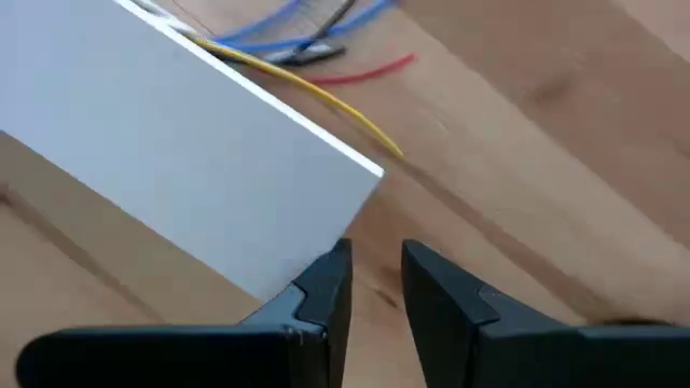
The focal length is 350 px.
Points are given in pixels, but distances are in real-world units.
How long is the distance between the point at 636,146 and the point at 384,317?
0.11 m

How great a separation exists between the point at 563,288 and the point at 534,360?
0.361ft

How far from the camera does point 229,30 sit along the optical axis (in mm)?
131

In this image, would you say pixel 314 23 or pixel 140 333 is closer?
pixel 140 333

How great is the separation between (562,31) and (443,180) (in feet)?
0.21

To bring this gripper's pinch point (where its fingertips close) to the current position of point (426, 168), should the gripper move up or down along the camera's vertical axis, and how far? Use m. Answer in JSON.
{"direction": "up", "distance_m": 0.029}

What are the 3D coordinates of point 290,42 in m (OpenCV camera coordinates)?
(-0.021, -0.057, 0.129)

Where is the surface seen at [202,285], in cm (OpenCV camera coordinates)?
(-6.5, 4.0, 15.6)

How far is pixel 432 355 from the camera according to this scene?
77mm

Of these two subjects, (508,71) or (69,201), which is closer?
(508,71)

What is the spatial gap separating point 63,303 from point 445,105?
0.20 m

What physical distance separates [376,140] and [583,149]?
74 millimetres

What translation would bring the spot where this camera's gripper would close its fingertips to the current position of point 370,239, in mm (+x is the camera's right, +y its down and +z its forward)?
(-1, -1, 31)

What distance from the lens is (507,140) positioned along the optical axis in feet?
0.41

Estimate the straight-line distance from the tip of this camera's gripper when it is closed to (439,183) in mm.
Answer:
41

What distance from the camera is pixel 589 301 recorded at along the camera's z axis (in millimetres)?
134

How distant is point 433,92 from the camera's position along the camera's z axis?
4.95 inches

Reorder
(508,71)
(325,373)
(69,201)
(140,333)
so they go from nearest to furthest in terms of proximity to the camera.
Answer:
(140,333) → (325,373) → (508,71) → (69,201)

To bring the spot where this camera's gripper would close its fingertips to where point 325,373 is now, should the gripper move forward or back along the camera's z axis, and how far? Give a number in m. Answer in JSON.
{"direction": "back", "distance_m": 0.055}

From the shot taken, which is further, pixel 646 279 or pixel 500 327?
pixel 646 279

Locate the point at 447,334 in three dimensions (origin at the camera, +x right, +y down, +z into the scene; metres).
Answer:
(0.020, 0.028, 0.069)

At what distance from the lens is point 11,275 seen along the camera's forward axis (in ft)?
0.56

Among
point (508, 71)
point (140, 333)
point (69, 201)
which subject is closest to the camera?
point (140, 333)

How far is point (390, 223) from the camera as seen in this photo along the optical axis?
13.8cm

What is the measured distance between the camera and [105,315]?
6.56 inches

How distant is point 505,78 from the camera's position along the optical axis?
122 millimetres

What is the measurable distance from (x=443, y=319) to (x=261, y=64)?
0.11 metres
